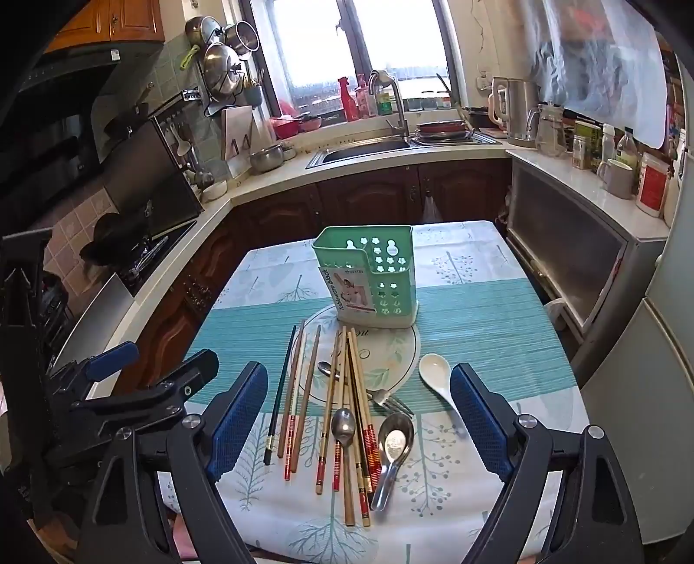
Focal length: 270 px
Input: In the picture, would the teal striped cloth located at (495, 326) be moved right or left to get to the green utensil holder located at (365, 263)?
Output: Left.
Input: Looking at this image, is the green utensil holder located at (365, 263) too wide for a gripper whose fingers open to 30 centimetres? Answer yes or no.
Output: No.
